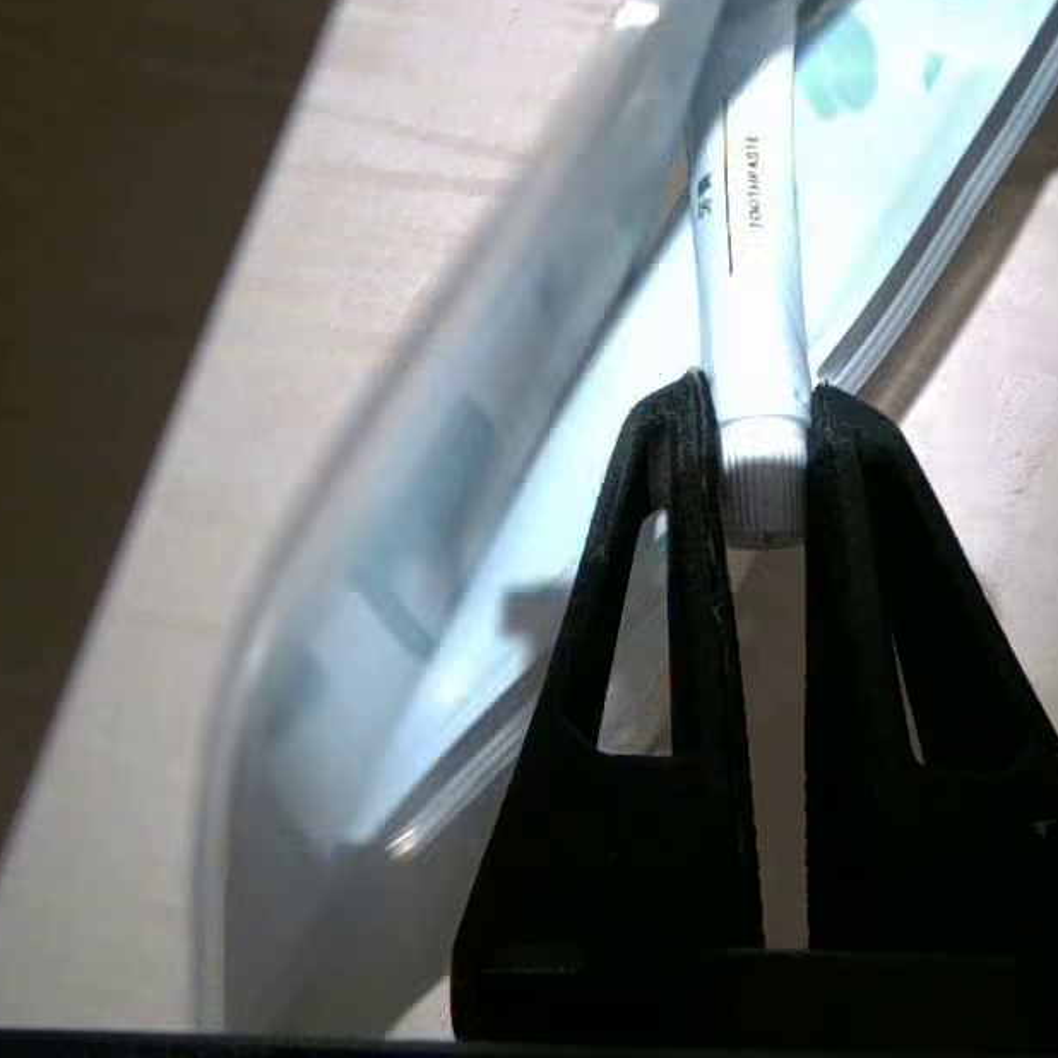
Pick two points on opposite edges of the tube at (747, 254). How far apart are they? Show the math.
Real size ≈ 1.2 cm
Edge pixels: (695, 255), (799, 254)
Apparent size = √((799 − 695)² + (255 − 254)²) = 104 px
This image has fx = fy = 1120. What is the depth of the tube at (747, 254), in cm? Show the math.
Distance from the camera = focal length × real size / apparent size = 1120 × 1.2 / 104 = 12.9 cm
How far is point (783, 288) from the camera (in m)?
0.121
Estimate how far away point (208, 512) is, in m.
0.252
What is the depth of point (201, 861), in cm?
23.9
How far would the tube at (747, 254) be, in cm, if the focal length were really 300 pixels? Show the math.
Distance from the camera = focal length × real size / apparent size = 300 × 1.2 / 104 = 3.5 cm
